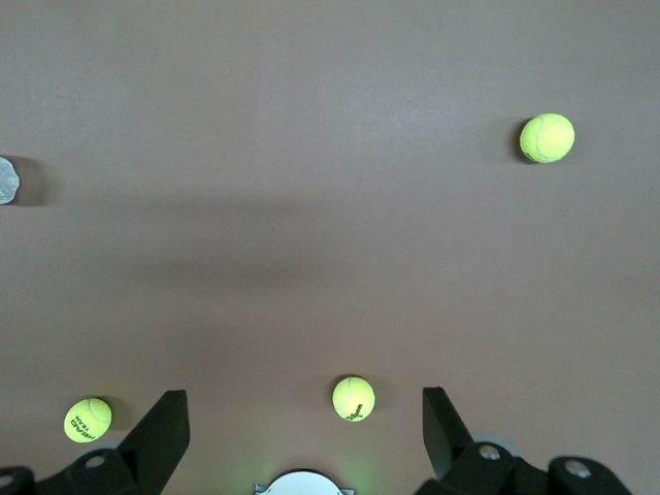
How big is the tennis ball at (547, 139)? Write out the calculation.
Physical size: about 6.4 cm
Endpoints: (547, 113), (547, 162)
Size in pixels = 162 - 113 = 49 px
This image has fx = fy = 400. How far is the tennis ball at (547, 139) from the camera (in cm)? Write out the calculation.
Distance from the camera = focal length * physical size / size in pixels = 400 * 6.4 / 49 = 52.2 cm
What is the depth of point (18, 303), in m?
0.638
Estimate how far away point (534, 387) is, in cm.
67.6
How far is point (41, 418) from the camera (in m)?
0.691
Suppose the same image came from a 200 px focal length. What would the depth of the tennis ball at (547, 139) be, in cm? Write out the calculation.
Distance from the camera = focal length * physical size / size in pixels = 200 * 6.4 / 49 = 26.1 cm
